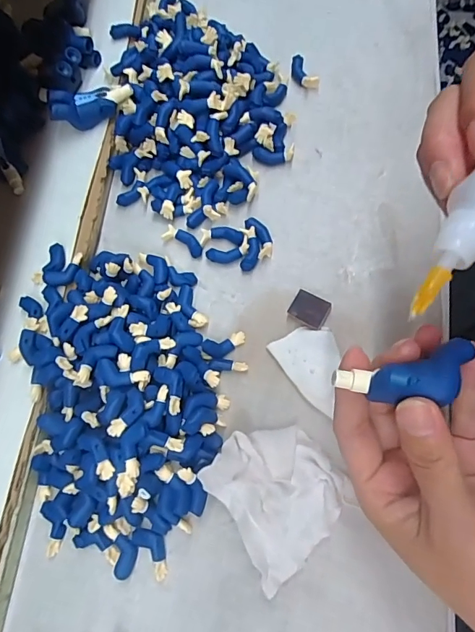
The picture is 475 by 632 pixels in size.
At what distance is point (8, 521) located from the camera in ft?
0.786

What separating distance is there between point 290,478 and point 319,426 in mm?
34

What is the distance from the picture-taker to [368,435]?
19.7 centimetres

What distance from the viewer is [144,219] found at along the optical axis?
304mm

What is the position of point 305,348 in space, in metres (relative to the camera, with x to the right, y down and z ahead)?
(0.040, 0.019, 0.264)

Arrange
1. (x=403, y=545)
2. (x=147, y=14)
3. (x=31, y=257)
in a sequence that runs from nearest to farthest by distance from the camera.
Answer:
(x=403, y=545) < (x=31, y=257) < (x=147, y=14)

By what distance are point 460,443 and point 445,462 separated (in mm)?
46

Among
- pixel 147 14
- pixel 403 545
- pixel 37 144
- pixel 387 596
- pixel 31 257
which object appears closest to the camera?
pixel 403 545

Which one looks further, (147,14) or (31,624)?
(147,14)

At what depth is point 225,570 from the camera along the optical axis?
9.28 inches

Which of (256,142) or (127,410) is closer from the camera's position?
(127,410)

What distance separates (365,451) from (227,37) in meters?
0.296

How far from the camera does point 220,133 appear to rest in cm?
30.1

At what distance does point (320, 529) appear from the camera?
0.759 ft

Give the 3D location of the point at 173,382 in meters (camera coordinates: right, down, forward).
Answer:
(-0.036, 0.037, 0.246)

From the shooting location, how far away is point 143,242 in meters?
0.298

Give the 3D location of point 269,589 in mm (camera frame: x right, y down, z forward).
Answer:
(16, 140, 226)

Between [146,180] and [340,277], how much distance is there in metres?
0.153

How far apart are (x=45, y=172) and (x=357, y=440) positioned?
267mm

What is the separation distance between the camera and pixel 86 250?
0.284 metres

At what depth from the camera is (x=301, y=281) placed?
280 millimetres

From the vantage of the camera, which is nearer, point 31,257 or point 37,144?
point 31,257

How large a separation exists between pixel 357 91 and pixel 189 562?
1.075ft
